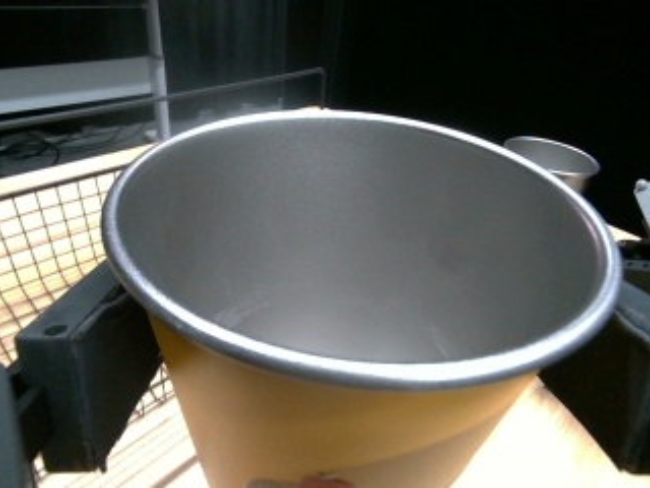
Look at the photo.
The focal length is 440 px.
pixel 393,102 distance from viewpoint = 1420 millimeters
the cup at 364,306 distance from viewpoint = 133 millimeters
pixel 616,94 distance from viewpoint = 955 millimeters
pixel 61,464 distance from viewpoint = 67 millimeters
